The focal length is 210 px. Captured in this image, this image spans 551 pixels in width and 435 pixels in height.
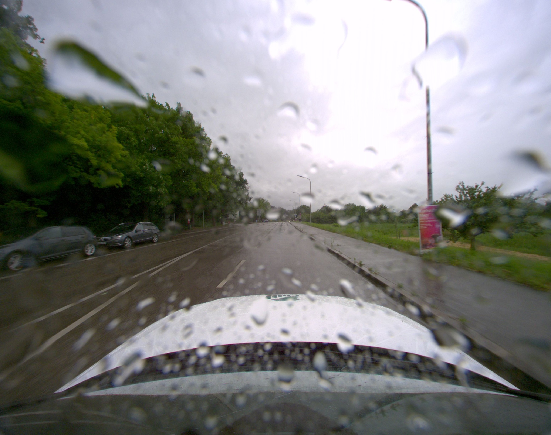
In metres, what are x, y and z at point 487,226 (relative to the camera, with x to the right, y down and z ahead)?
(16.89, 0.82, 16.75)

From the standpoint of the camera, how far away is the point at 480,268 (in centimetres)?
483

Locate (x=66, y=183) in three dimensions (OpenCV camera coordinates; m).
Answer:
(-16.32, -2.50, 15.82)

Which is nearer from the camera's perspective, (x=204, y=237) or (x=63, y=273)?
(x=63, y=273)

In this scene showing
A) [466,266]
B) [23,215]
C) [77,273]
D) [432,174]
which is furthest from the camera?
[23,215]

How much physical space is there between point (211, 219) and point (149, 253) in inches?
1579

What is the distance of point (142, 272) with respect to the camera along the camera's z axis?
19.7 feet

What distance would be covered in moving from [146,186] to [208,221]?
3090 centimetres

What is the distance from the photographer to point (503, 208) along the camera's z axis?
51.4 feet

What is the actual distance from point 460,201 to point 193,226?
34396mm

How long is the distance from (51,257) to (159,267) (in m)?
4.68

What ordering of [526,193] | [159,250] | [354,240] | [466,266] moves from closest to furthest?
1. [466,266]
2. [159,250]
3. [354,240]
4. [526,193]

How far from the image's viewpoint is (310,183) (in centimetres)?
3691

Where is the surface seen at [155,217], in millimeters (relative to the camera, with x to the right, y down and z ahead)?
(-16279, 140, 27110)

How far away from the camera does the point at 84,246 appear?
894 cm

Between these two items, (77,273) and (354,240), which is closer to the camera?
(77,273)

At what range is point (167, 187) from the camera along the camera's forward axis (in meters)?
20.2

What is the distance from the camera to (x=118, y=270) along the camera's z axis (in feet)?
20.4

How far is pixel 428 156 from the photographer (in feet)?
22.5

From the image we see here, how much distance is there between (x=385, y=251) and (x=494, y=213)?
13.9m

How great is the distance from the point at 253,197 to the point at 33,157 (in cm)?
4840

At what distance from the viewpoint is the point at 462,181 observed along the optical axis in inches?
755
